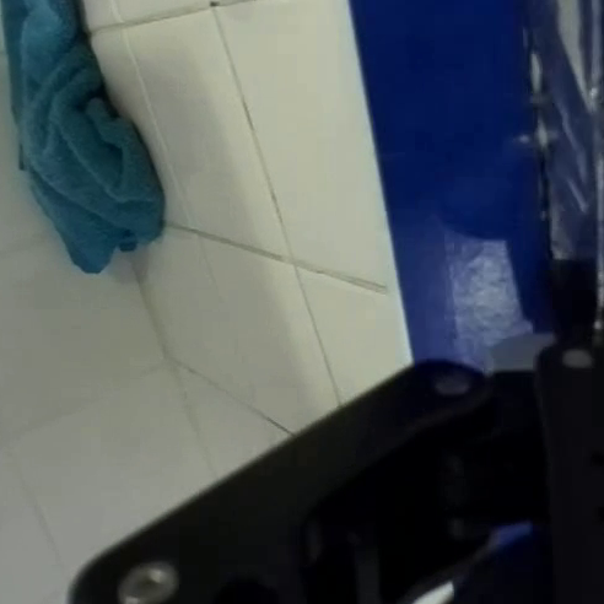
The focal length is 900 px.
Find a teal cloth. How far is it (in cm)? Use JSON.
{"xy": [85, 154], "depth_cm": 49.5}
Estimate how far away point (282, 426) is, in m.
0.50
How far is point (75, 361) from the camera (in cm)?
60.4
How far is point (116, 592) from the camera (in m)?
0.08
